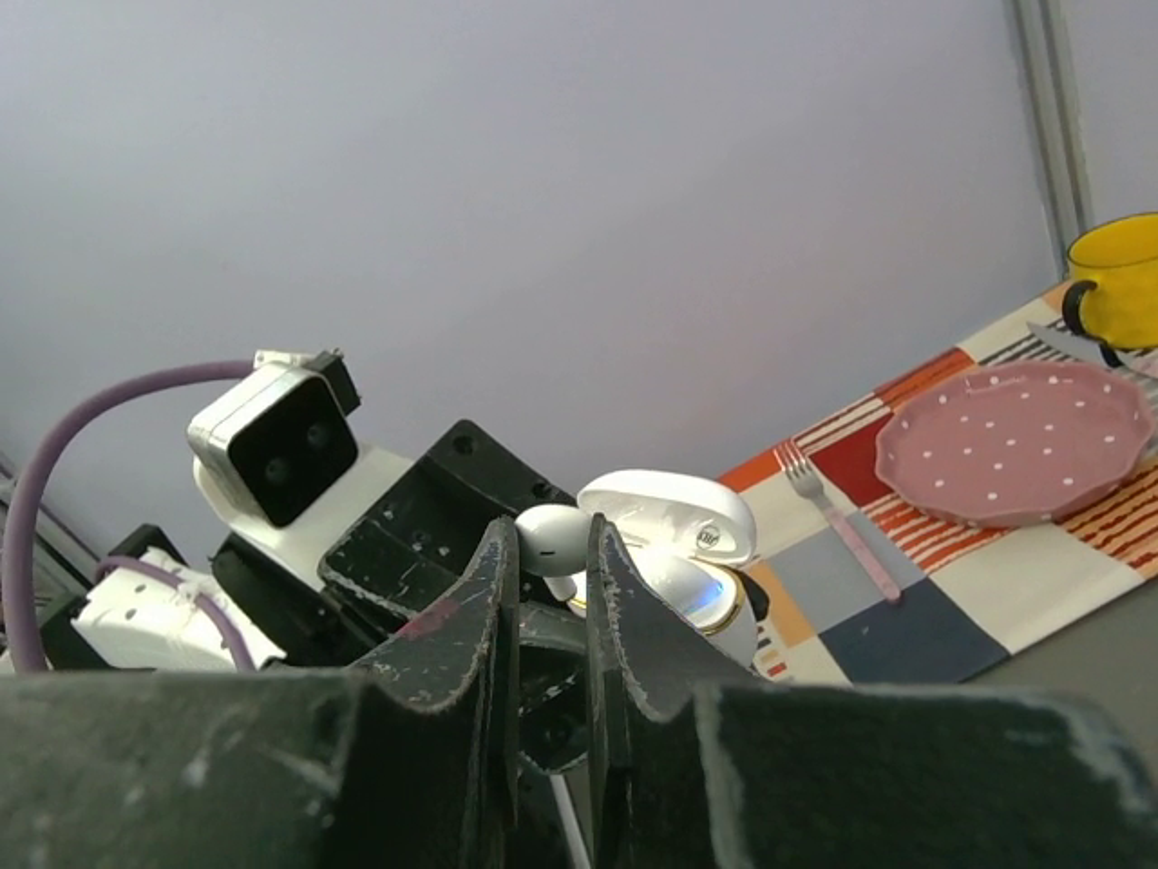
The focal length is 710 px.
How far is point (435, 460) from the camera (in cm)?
23.7
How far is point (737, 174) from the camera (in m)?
0.654
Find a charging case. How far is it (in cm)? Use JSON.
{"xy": [681, 524], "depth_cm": 18.4}
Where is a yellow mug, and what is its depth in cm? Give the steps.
Position in the image: (1111, 297)
Opposite edges: (1110, 223), (1110, 344)
Size in pixels = 344 - 223 = 121 px
True size: about 10.7 cm
Distance = focal length * true size / size in pixels = 710 * 10.7 / 121 = 62.8 cm
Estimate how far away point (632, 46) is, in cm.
59.3
